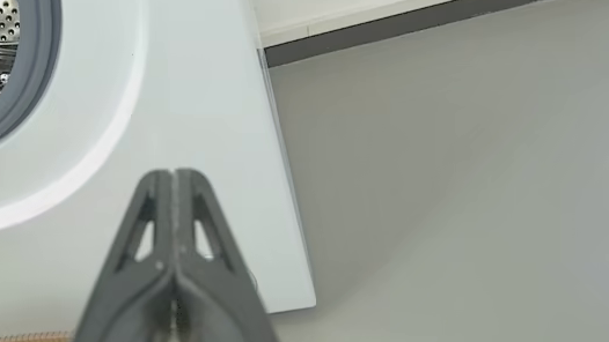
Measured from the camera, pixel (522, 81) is 96.4 centimetres away.
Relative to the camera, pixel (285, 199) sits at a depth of 55.0 centimetres.
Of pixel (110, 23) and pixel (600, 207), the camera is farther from pixel (600, 207).
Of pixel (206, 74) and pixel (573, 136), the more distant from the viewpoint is pixel (573, 136).
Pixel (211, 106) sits 47.2 centimetres from the camera.
